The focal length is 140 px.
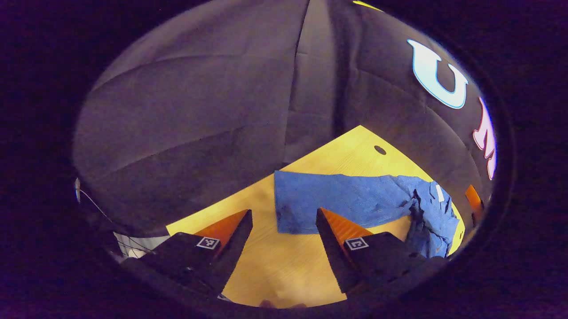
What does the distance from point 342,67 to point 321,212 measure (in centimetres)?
63.8

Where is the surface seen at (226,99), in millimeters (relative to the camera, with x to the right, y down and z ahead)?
(-186, -238, 398)

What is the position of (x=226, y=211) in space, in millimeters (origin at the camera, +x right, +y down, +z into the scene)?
(-101, 100, 226)

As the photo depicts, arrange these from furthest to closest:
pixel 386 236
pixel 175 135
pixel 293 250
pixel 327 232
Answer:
pixel 175 135 → pixel 293 250 → pixel 327 232 → pixel 386 236

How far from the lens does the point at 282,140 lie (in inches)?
25.85

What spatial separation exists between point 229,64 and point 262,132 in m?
0.34

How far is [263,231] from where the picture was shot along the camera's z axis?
0.21 meters

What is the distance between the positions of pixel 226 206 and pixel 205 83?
0.40 meters

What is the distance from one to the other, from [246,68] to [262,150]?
391 mm

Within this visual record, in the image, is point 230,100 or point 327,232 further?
point 230,100

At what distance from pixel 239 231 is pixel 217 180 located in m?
0.52

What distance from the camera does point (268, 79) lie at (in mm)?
436

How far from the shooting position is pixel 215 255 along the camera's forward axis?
0.203 ft

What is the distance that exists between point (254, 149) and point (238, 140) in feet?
0.32

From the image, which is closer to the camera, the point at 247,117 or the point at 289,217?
the point at 289,217

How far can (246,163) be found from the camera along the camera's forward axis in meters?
0.61

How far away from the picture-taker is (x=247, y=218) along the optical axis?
0.433ft

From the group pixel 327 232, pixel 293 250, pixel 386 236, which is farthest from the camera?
pixel 293 250

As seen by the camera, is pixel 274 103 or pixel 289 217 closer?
pixel 289 217

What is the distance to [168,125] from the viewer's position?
31.8 centimetres

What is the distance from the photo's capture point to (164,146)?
1.133 ft

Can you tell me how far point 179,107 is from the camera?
31.4cm

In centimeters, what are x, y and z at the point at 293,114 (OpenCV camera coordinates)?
(4.7, -24.0, 59.5)
